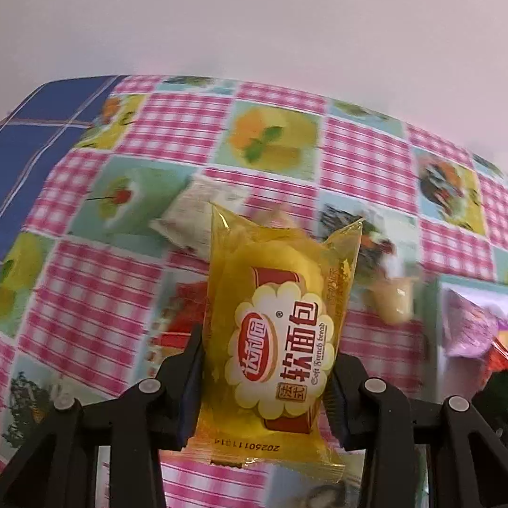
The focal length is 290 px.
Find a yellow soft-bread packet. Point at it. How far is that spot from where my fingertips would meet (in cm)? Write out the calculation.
Where the fingertips would meet: at (258, 333), depth: about 13.1 cm
Yellow soft-bread packet: at (279, 287), depth: about 8.5 cm
Forward = object depth - fingertip depth = 8.5 - 13.1 = -4.6 cm
Right of the fingertips: about 0.6 cm
Down from the fingertips: about -2.6 cm
Straight-line distance = sqrt(forward^2 + right^2 + down^2) = sqrt((-4.6)^2 + 0.6^2 + (-2.6)^2) = 5.3 cm
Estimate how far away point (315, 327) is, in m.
0.084
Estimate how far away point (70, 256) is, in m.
0.238
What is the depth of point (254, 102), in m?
0.341
